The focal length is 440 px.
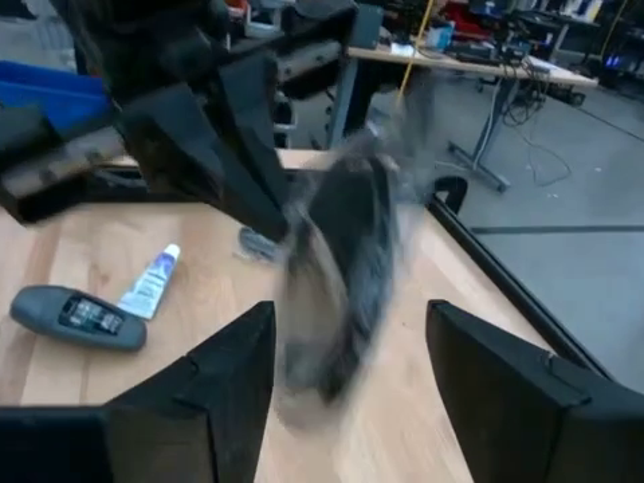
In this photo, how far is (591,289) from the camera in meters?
2.27

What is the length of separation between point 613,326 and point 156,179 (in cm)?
239.0

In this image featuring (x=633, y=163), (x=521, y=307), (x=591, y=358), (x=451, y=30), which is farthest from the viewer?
(x=633, y=163)

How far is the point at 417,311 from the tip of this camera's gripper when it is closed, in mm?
424

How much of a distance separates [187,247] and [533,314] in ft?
1.41

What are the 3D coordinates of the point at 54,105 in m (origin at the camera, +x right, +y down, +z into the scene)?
(-1.145, -0.582, 1.816)

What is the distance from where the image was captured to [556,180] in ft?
11.10

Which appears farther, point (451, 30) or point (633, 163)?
point (633, 163)

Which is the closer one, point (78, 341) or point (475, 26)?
point (78, 341)

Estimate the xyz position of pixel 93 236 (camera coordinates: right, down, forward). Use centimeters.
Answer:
(-27.3, -0.6, 50.8)

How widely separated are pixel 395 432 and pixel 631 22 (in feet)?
20.16

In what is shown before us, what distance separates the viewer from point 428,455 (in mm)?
365

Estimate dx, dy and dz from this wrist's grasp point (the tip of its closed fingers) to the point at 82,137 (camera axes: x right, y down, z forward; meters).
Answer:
(-0.108, -0.063, 0.071)

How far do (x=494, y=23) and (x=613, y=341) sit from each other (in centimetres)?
238.9

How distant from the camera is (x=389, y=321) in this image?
0.49 metres

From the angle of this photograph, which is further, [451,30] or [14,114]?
[451,30]

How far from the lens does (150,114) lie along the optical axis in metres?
0.17

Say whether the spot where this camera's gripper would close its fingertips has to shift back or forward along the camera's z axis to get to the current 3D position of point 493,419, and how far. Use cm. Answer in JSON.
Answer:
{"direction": "back", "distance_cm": 3.3}

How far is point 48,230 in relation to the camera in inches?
19.80

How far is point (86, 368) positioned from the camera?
366 mm

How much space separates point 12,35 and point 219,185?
4.24 meters

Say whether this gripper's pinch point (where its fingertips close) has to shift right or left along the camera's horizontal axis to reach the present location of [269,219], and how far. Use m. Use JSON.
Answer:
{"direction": "left", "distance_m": 0.029}

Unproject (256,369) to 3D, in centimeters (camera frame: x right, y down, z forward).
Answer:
(-1.2, 2.4, 8.1)

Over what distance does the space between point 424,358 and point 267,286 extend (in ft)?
0.62

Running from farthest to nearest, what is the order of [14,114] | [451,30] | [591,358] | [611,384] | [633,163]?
[633,163], [451,30], [591,358], [14,114], [611,384]

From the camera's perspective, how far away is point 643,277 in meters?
2.48

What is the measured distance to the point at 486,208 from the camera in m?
2.75
